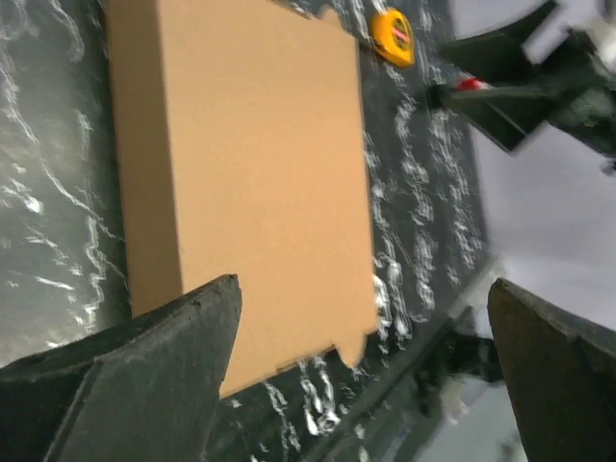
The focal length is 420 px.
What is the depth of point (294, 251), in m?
0.297
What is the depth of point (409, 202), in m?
0.572
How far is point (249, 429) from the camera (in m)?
0.335
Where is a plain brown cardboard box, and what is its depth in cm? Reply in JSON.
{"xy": [237, 81], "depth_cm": 26.3}
